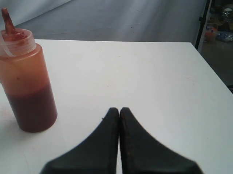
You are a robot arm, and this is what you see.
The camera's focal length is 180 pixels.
Tell which is farther away: the red sauce located at <33, 108> or the nozzle located at <5, 16>.
The more distant is the red sauce.
Which is further into the scene, the spot at <193, 73> or the spot at <94, 90>?
The spot at <193, 73> is the more distant one.
What's the range from the camera to the spot at <150, 10>? A rough figure will do.
Close to 1271 mm.
Depth estimate for the spot at <52, 34>, please. A rough figure will do.
Its depth is about 1237 mm.
